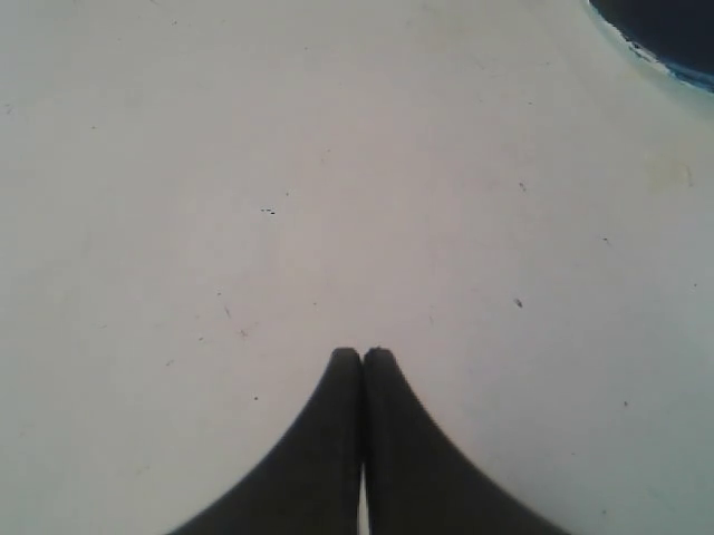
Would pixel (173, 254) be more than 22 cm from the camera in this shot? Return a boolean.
true

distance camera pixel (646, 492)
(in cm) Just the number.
18.9

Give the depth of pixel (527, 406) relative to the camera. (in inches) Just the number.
8.4

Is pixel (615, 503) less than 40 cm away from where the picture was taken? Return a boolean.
true

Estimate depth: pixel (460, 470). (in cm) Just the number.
7.4

